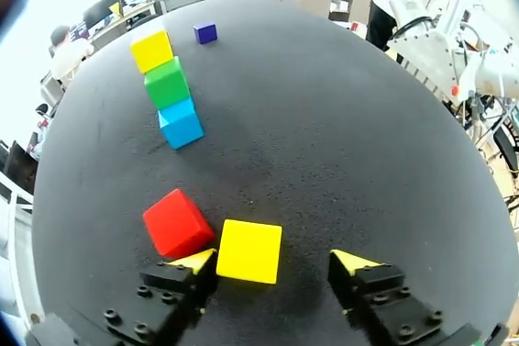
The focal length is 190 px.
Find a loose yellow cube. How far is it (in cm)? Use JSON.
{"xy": [248, 251], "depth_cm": 9.5}
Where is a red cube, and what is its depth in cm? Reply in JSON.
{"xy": [177, 223], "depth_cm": 10.1}
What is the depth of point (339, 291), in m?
0.083
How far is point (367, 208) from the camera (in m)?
0.134
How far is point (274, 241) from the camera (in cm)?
9.8
